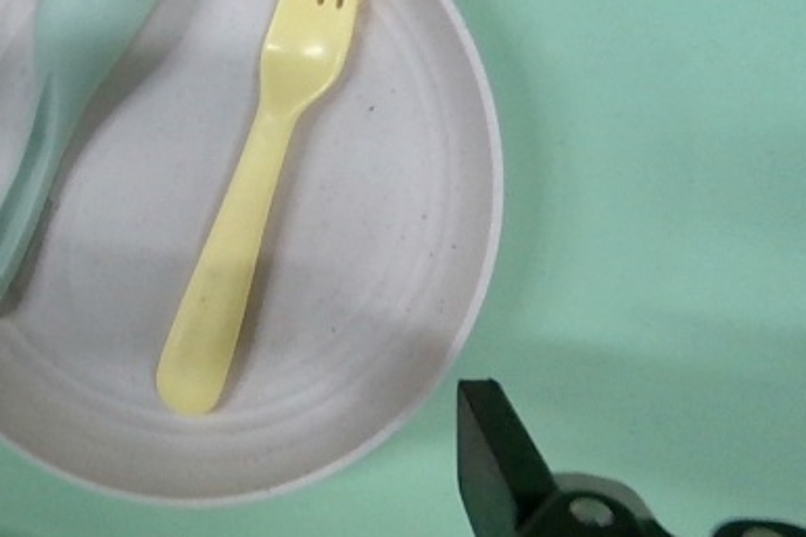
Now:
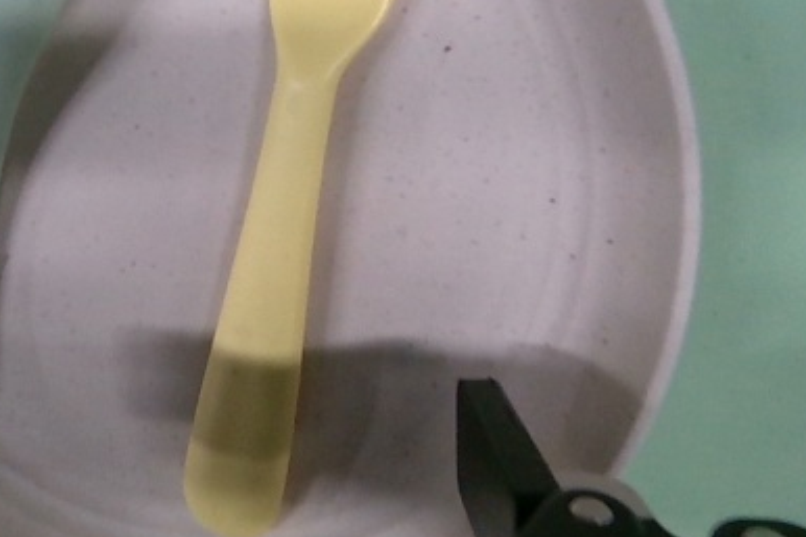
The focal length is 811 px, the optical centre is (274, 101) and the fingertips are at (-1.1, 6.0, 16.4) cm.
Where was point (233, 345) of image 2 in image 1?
[203, 284]
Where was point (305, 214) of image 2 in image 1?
[264, 203]
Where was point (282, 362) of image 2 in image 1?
[234, 300]
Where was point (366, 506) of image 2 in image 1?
[276, 403]
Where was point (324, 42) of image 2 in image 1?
[291, 94]
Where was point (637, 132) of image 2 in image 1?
[475, 179]
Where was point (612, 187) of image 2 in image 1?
[459, 212]
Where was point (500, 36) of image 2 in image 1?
[405, 105]
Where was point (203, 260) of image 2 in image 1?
[192, 223]
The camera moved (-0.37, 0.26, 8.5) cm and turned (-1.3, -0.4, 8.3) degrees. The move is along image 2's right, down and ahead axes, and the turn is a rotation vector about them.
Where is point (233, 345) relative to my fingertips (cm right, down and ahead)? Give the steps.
Match in image 1: (203, 284)
Lens distortion: small
Without the rotation = (203, 284) rotated by (1.3, 0.4, -8.3) degrees = (235, 273)
Disparity in y = 273 - 345 = -72 px
Pixels from centre = 273 - 101 = 172 px
Depth = (focal length * move down - pixels from centre * move ahead) / disparity = (811 * 0.26 - 172 * 8.5) / (-72) = (210.86 - 1462) / (-72) = -1251.14 / (-72) = 17.4 cm
Right of the camera = (x - centre x) * depth / focal length = (233 - 274) * 17.4 / 811 = -0.9 cm
Down from the camera = (y - centre y) * depth / focal length = (345 - 101) * 17.4 / 811 = 5.2 cm
Offset = (right, down, depth) - fingertips = (-0.9, 5.2, 17.4) - (-1.1, 6.0, 16.4) = (0.2, -0.8, 1.0) cm
Between the fingers? maybe
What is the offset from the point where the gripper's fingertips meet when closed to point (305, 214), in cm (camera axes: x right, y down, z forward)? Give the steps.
Match in image 1: (264, 203)
Lens distortion: small
Without the rotation = (264, 203) rotated by (1.3, 0.4, -8.3) degrees = (283, 184)
Disparity in y = 184 - 214 = -30 px
Pixels from centre = 184 - 101 = 83 px
Depth = (focal length * move down - pixels from centre * move ahead) / disparity = (811 * 0.26 - 83 * 8.5) / (-30) = (210.86 - 705.5) / (-30) = -494.64 / (-30) = 16.5 cm
Right of the camera = (x - centre x) * depth / focal length = (305 - 274) * 16.5 / 811 = 0.6 cm
Down from the camera = (y - centre y) * depth / focal length = (214 - 101) * 16.5 / 811 = 2.3 cm
Offset = (right, down, depth) - fingertips = (0.6, 2.3, 16.5) - (-1.1, 6.0, 16.4) = (1.7, -3.7, 0.1) cm
Between the fingers? no
